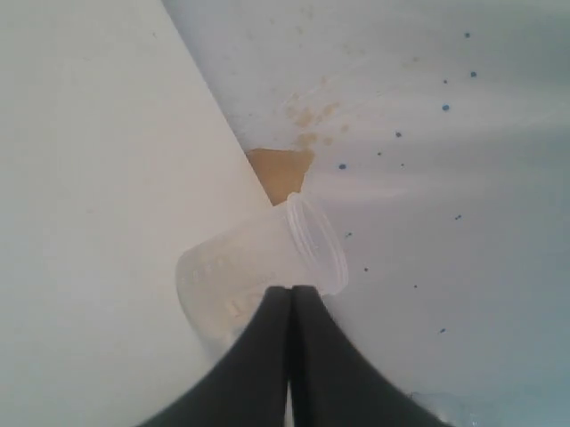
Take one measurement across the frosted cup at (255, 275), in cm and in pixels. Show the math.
True size ≈ 16.7 cm
Edges: (185, 314), (334, 232)
Size in the image = √((334 − 185)² + (314 − 232)²) = 170 px
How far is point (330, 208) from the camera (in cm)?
74.5
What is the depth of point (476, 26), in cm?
63.3
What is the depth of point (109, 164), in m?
0.401
